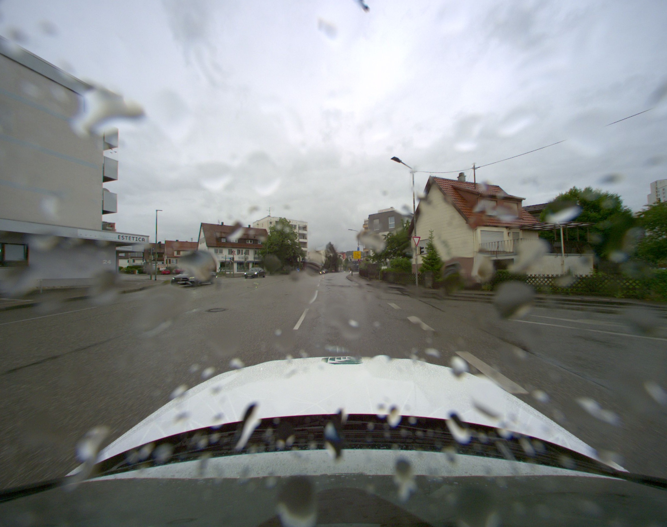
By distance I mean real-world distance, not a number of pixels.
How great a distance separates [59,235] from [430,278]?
24507 mm

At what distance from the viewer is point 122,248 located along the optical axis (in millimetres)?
26046

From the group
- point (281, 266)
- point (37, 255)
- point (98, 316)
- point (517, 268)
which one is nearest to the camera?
point (98, 316)

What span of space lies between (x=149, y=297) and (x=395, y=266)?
17495mm

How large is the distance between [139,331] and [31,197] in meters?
19.2

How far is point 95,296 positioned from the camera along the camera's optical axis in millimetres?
12939

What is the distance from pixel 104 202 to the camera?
65.2 feet

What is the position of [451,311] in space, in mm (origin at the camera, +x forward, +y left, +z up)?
(8086, -3676, -1574)

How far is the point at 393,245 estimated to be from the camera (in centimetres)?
2769

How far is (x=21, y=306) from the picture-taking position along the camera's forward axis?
9.82 m

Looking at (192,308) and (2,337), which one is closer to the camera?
(2,337)

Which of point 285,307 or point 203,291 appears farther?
point 203,291

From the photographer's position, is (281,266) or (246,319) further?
(281,266)

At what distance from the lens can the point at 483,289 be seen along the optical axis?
14.3 meters

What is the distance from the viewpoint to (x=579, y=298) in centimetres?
1016

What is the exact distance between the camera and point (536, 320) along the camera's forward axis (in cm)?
658

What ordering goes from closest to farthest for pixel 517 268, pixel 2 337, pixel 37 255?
1. pixel 2 337
2. pixel 517 268
3. pixel 37 255

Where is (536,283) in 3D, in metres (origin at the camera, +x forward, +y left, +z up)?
(13.59, -10.79, -1.14)

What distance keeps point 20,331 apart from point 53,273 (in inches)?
637

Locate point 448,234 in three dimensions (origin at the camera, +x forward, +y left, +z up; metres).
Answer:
(20.17, -8.95, 2.19)

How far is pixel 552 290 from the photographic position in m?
12.0

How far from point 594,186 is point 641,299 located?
20.0m

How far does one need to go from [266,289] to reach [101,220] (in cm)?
1548
